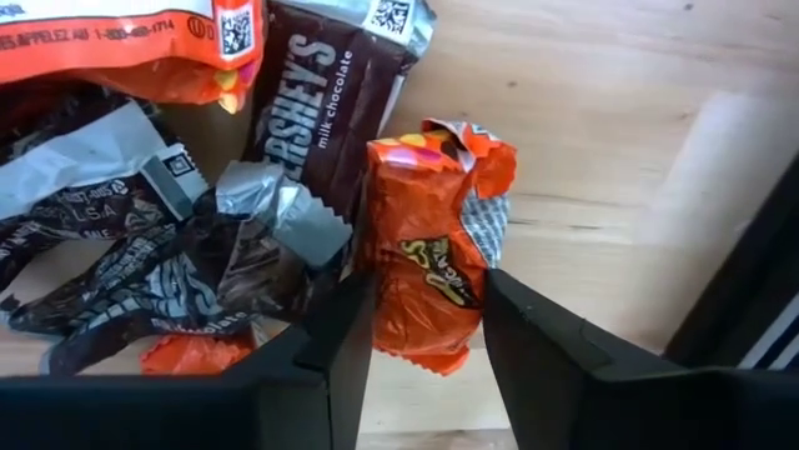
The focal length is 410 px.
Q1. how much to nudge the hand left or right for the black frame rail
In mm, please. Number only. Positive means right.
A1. 102

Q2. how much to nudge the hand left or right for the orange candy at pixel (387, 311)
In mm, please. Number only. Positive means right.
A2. -13

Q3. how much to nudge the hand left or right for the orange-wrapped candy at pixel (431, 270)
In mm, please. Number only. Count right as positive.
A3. -3

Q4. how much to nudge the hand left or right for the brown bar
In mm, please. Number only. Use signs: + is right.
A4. -24

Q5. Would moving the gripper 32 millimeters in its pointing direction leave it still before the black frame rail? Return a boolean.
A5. False

